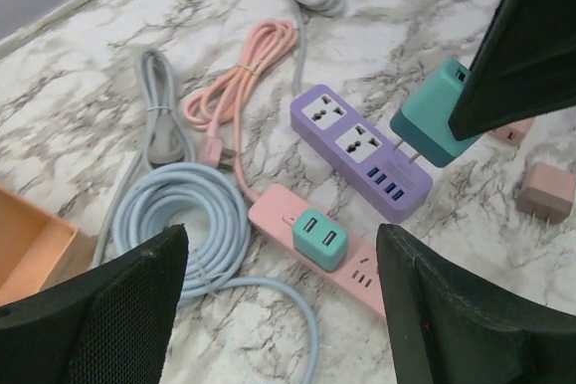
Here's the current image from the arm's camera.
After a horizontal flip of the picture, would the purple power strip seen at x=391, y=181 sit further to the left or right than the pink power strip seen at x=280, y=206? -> Left
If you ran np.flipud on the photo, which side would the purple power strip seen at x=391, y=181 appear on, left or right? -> Right
